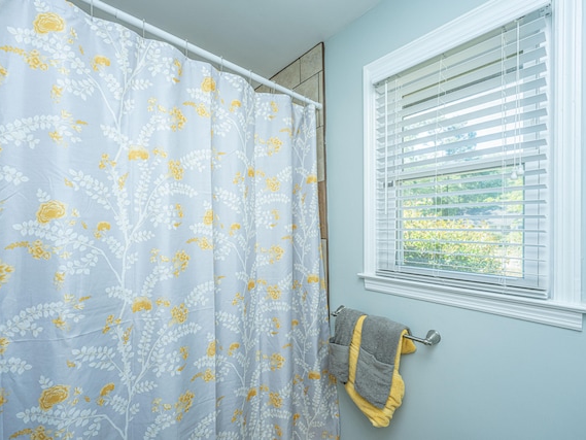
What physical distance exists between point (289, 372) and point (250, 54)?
1.84m

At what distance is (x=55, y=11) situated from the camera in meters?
0.76

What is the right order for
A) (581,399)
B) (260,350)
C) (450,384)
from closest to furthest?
(581,399) < (450,384) < (260,350)

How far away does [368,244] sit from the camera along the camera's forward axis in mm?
1285

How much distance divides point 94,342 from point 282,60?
1.75 metres

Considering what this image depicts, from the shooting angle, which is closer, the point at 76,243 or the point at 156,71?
the point at 76,243

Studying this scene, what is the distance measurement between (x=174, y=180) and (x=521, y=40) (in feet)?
4.12

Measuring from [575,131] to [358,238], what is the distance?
83 centimetres

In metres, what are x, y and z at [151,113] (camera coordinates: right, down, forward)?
(-0.49, -0.37, 0.93)

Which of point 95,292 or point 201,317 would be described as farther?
point 201,317

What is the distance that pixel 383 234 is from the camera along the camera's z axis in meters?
1.26

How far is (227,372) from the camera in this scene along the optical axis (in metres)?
1.10

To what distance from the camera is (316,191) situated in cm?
143

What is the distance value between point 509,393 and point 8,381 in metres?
1.47

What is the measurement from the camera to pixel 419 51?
1.08 metres

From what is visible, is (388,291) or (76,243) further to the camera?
(388,291)

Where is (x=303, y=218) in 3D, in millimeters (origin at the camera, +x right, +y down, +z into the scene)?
(57, -5, 1402)

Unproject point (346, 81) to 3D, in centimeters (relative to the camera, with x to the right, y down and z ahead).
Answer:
(28, -72, 138)

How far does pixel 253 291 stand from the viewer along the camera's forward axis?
48.4 inches

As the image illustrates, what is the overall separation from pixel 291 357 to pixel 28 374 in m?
0.96

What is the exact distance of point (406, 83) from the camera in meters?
1.16

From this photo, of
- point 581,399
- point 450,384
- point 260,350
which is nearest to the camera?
point 581,399

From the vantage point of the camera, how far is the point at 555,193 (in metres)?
0.77
